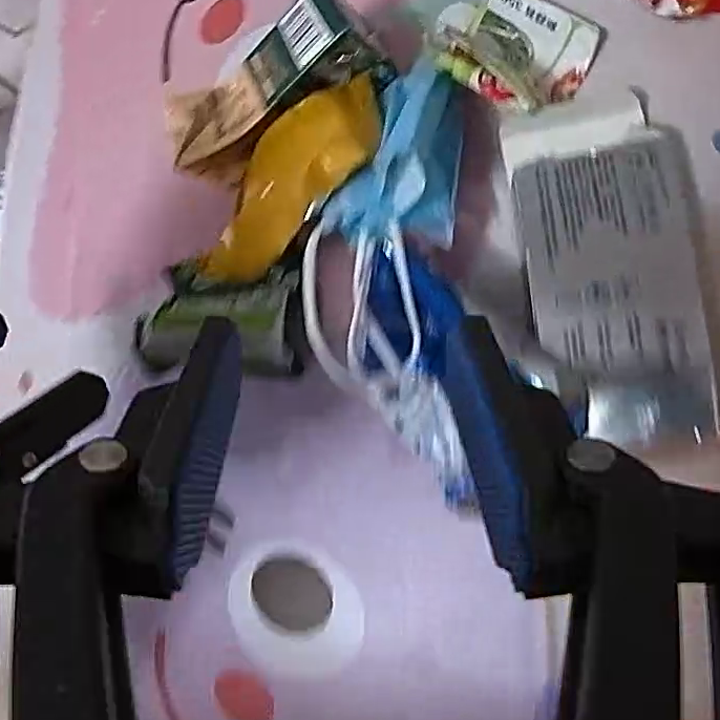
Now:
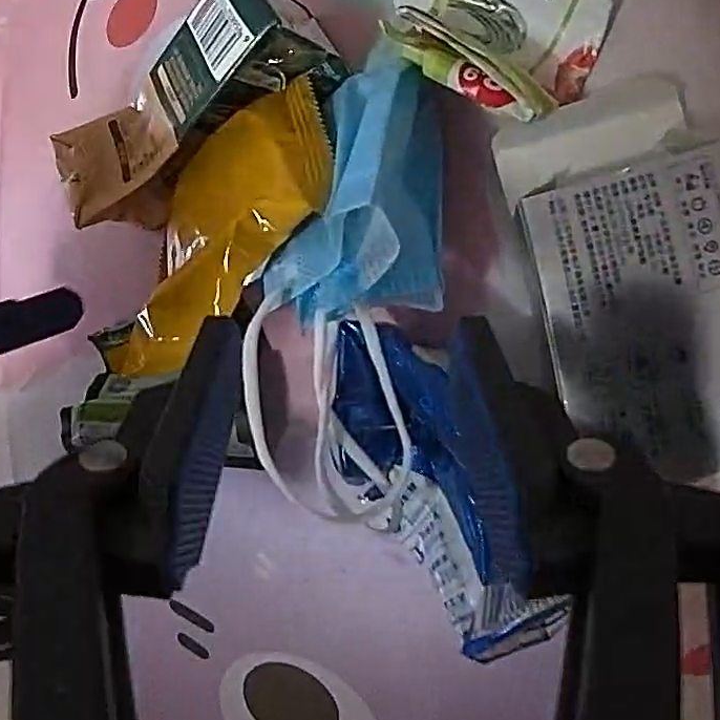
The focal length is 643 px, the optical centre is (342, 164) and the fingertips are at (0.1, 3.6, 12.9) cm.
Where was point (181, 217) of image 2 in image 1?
[261, 167]
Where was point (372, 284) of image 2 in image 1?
[404, 212]
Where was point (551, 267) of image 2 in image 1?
[534, 221]
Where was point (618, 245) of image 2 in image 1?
[584, 208]
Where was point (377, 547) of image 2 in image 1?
[388, 441]
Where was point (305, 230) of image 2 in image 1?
[358, 176]
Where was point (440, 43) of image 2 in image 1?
[467, 56]
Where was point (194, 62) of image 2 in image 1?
[283, 54]
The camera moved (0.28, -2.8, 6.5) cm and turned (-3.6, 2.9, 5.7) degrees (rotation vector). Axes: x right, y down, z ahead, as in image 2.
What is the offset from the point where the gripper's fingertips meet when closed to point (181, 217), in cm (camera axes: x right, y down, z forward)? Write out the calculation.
Same point in image 1: (261, 167)
Lens distortion: small
Without the rotation = (261, 167) rotated by (3.6, -2.9, -5.7) degrees = (226, 136)
Shift in y = 136 - 217 = -81 px
Pixels from centre = 136 - 164 = -28 px
Depth = (focal length * move down - pixels from centre * move ahead) / shift = (643 * (-2.8) - (-28) * 6.5) / (-81) = (-1800.4 - (-182)) / (-81) = -1618.4 / (-81) = 20.0 cm
Right of the camera = (x - centre x) * depth / focal length = (181 - 342) * 20.0 / 643 = -5.0 cm
Down from the camera = (y - centre y) * depth / focal length = (217 - 164) * 20.0 / 643 = 1.6 cm
Offset = (right, down, depth) - fingertips = (-5.0, 1.6, 20.0) - (0.1, 3.6, 12.9) = (-5.1, -2.0, 7.1) cm
Would closing now pinch that exact spot? no
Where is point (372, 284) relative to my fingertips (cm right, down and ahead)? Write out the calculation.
Same point in image 1: (404, 212)
Lens distortion: small
Without the rotation = (404, 212) rotated by (3.6, -2.9, -5.7) degrees = (374, 167)
Shift in y = 167 - 284 = -117 px
Pixels from centre = 167 - 164 = 3 px
Depth = (focal length * move down - pixels from centre * move ahead) / shift = (643 * (-2.8) - 3 * 6.5) / (-117) = (-1800.4 - 19.5) / (-117) = -1819.9 / (-117) = 15.6 cm
Right of the camera = (x - centre x) * depth / focal length = (372 - 342) * 15.6 / 643 = 0.7 cm
Down from the camera = (y - centre y) * depth / focal length = (284 - 164) * 15.6 / 643 = 2.9 cm
Offset = (right, down, depth) - fingertips = (0.7, 2.9, 15.6) - (0.1, 3.6, 12.9) = (0.6, -0.7, 2.7) cm
Would closing now pinch that exact spot? no
